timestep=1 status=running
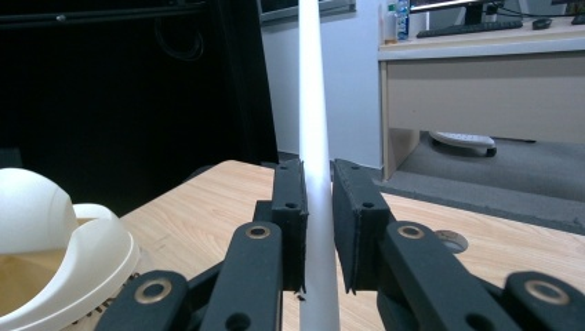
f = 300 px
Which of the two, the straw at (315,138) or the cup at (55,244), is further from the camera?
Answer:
The cup
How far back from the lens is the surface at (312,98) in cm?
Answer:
Approximately 13 cm
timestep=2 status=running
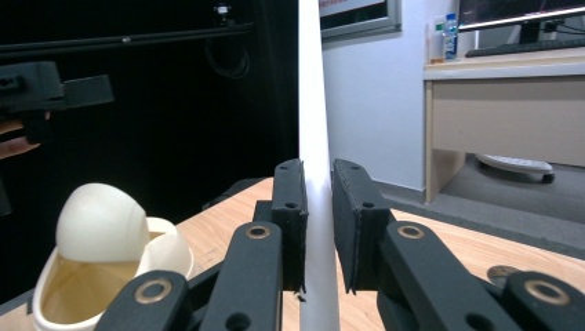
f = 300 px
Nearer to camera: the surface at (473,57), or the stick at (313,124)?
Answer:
The stick at (313,124)
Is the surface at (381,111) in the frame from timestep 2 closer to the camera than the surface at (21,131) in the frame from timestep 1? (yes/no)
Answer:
No
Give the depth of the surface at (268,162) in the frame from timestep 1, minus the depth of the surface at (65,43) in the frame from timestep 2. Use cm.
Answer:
86 cm
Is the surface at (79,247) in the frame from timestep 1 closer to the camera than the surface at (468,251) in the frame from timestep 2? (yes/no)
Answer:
Yes
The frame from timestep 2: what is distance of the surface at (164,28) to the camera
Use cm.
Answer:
Approximately 134 cm
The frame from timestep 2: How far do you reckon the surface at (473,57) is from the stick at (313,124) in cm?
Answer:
Approximately 163 cm
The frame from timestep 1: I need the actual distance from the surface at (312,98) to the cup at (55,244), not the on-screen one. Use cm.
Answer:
Approximately 23 cm
